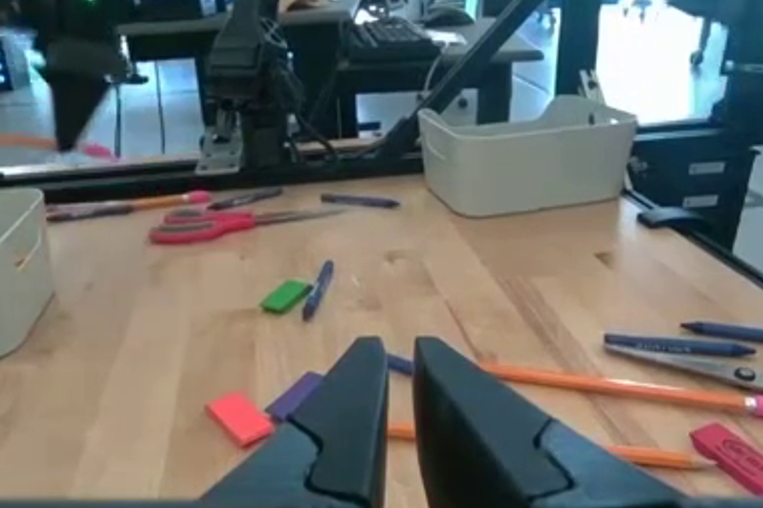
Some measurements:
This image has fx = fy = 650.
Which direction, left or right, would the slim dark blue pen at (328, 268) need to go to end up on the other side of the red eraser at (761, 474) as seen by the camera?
right
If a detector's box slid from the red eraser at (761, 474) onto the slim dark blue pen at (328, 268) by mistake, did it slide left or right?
left
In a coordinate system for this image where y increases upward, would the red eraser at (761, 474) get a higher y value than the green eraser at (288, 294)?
no
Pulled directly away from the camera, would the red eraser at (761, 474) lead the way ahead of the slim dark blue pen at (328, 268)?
no
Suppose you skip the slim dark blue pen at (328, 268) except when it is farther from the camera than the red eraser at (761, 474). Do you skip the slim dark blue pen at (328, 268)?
no
